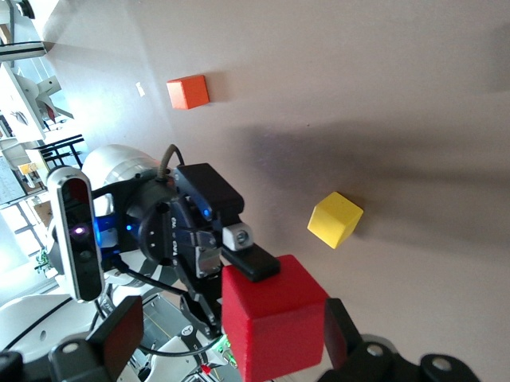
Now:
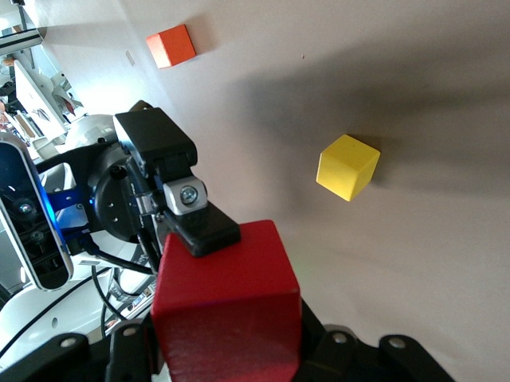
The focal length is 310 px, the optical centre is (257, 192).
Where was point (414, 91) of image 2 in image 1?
[395, 168]
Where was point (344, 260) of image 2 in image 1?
hidden
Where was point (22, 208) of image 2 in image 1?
[78, 231]
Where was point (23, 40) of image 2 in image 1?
[25, 51]
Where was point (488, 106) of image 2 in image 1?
[449, 189]
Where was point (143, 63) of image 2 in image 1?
[153, 96]
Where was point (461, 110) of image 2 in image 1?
[429, 189]
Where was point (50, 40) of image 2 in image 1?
[55, 55]
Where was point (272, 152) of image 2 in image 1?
[267, 195]
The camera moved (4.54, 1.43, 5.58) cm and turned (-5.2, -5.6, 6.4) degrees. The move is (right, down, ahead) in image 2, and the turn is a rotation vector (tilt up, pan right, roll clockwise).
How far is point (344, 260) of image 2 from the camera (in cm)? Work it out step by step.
Match in image 1: hidden, so can't triangulate
Depth: about 52.5 cm
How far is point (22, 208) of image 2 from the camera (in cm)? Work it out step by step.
Match in image 1: (78, 231)
Lens distortion: small
Corrected for the turn = (78, 231) rotated by (5.2, 5.6, -6.4) degrees = (121, 218)
Shift in x = 121 - 22 = 99 px
Pixels from centre = 121 - 257 = -136 px
Depth = (focal length * move right - pixels from centre * move ahead) / shift = (310 * 4.54 - (-136) * 5.58) / 99 = (1407.4 - (-758.88)) / 99 = 2166.28 / 99 = 21.9 cm
